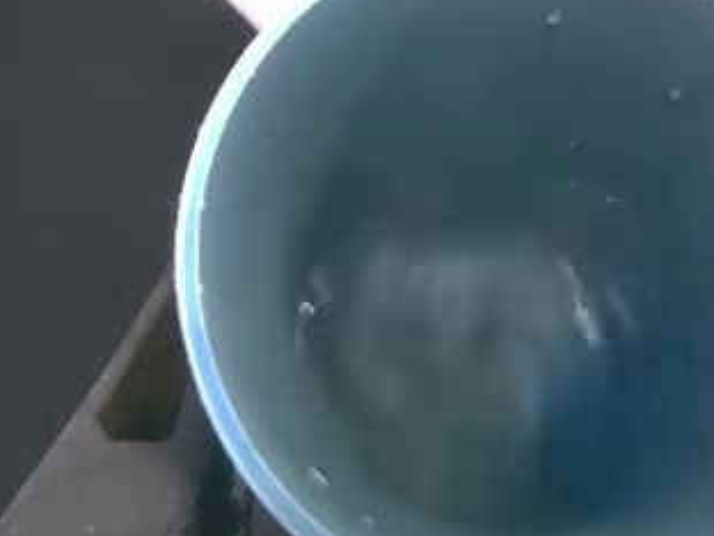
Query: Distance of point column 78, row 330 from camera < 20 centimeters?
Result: no
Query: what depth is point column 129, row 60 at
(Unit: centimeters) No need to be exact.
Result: Close to 42 centimeters.
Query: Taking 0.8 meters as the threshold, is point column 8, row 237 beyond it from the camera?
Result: no
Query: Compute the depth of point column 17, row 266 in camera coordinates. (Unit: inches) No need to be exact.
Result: Its depth is about 14 inches.
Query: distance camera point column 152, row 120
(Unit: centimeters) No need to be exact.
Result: 41 centimeters.
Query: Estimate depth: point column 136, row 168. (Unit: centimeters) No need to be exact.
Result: 40 centimeters.
